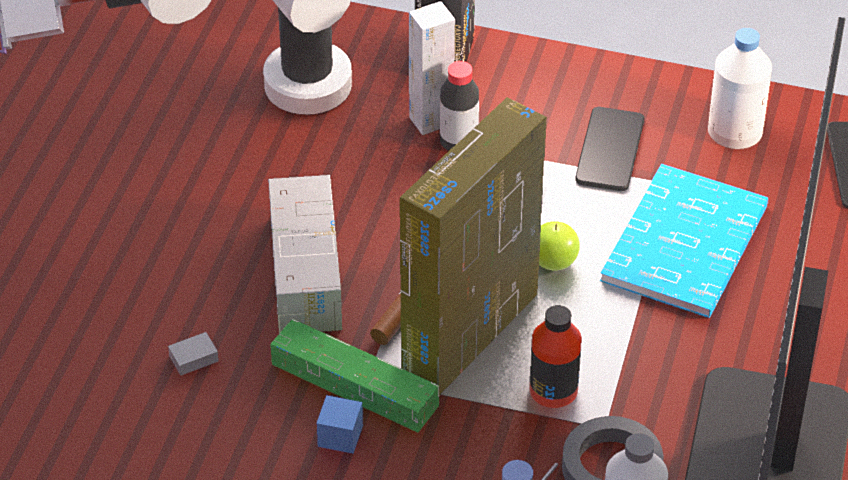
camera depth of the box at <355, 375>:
270 cm
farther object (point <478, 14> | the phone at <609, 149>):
point <478, 14>
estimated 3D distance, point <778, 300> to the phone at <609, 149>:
31 cm
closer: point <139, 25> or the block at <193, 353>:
the block at <193, 353>
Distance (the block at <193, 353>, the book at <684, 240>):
61 cm
